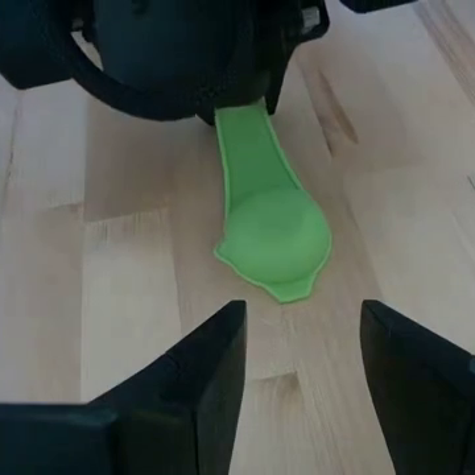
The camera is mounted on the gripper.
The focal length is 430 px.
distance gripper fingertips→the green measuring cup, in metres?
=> 0.085 meters.
